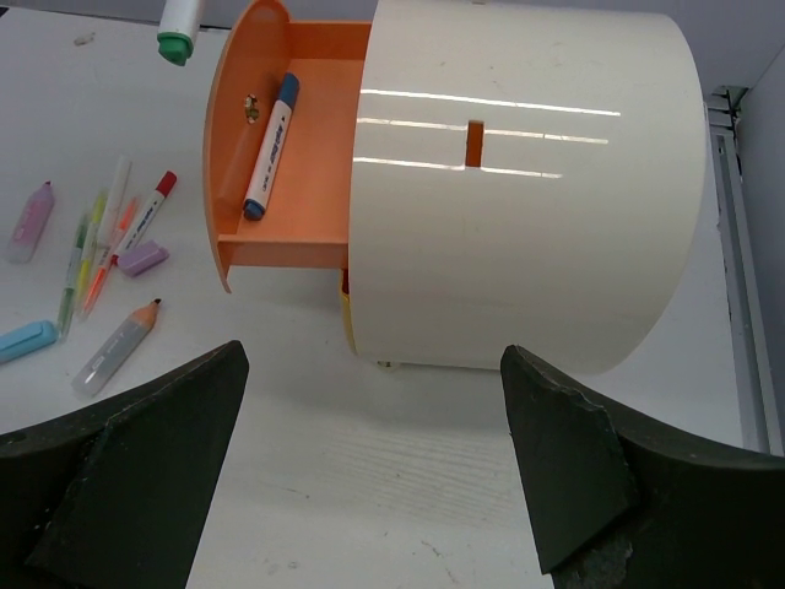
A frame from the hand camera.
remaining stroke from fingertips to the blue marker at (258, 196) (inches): 5.5
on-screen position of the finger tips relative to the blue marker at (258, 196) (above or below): below
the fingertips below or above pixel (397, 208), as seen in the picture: below
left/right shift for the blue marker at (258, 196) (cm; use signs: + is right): -7.2
